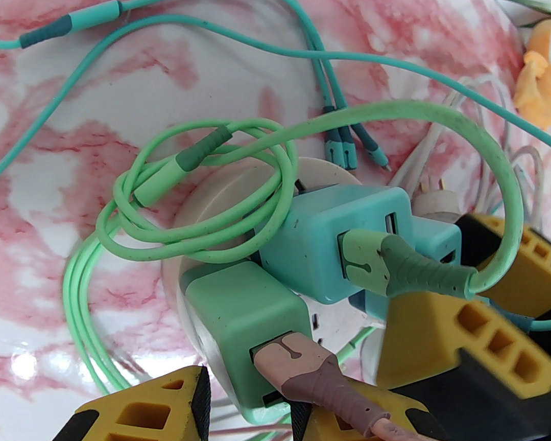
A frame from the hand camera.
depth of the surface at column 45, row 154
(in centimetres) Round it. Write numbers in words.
Eleven centimetres.

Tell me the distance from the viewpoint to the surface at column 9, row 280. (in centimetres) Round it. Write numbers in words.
Eleven centimetres.

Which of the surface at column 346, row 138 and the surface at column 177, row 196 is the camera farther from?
The surface at column 346, row 138.

